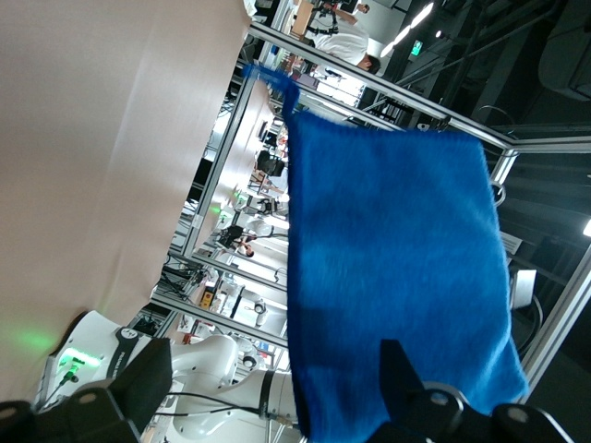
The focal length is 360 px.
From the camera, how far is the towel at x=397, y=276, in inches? 6.9 inches
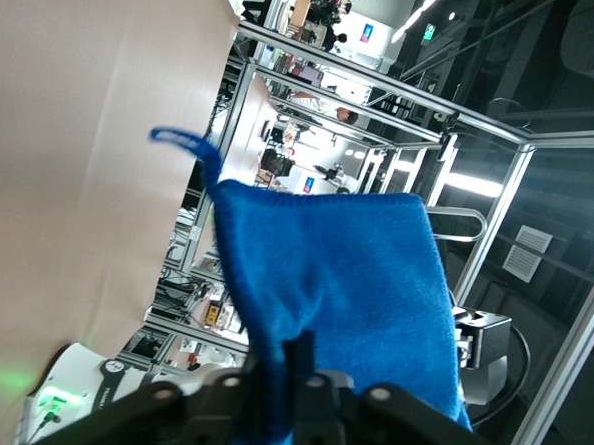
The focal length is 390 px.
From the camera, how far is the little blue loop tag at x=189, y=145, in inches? 7.3 inches
